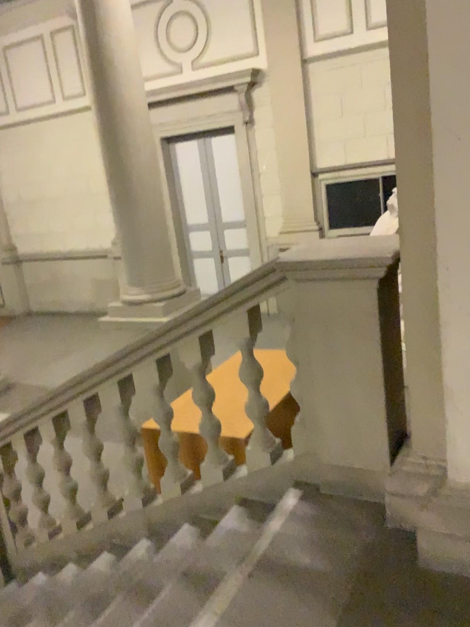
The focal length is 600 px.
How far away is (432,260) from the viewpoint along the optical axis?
1872 mm

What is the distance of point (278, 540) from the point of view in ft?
7.48

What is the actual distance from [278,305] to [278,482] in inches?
33.2

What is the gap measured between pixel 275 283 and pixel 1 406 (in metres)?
2.73

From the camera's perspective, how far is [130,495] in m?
3.53

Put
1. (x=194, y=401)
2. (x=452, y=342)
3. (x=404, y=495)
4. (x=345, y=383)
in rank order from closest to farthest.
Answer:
1. (x=452, y=342)
2. (x=404, y=495)
3. (x=345, y=383)
4. (x=194, y=401)

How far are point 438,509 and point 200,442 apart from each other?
1928mm

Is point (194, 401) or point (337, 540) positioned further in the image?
point (194, 401)

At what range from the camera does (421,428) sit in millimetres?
2090

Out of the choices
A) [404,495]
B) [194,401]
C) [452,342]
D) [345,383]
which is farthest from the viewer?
[194,401]

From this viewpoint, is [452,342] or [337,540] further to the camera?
[337,540]

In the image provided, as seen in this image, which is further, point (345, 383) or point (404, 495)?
point (345, 383)

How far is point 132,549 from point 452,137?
2563 millimetres

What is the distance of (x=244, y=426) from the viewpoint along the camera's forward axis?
3.86 meters

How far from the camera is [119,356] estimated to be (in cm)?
298

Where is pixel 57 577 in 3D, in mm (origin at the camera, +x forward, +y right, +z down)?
(3320, -998, 1483)

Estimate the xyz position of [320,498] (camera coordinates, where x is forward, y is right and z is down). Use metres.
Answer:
(2.52, 0.36, 0.78)

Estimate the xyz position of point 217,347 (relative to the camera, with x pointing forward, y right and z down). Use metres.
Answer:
(2.70, -0.08, 0.15)

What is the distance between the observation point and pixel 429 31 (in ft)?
5.46

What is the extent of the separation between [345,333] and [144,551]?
5.37ft

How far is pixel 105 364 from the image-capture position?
301 cm

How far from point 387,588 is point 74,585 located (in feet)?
5.96

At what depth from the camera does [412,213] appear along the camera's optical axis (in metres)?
1.96
